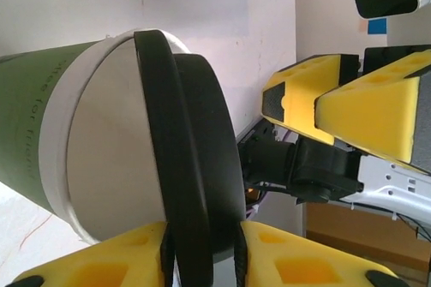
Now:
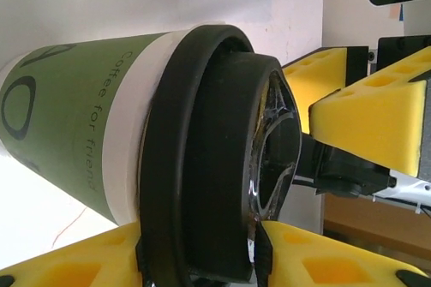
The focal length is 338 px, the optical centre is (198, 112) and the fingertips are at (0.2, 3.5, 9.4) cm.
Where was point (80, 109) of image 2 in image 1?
[24, 102]
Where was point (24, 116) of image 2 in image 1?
out of view
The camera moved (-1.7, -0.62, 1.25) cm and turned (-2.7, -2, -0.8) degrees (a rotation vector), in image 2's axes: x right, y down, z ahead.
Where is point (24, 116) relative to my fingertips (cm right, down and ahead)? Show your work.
Same point in image 1: out of view, so can't triangulate
Depth ≈ 12.8 cm
Right of the camera = (x - centre x) × depth / focal length = (24 - 198) × 12.8 / 338 = -6.6 cm
Down from the camera = (y - centre y) × depth / focal length = (116 - 112) × 12.8 / 338 = 0.2 cm
From the fingertips = (right, down, depth) - fingertips = (-6.6, 0.2, 12.8) - (0.2, 3.5, 9.4) = (-6.8, -3.3, 3.4) cm
Would the fingertips close on that exact spot? no
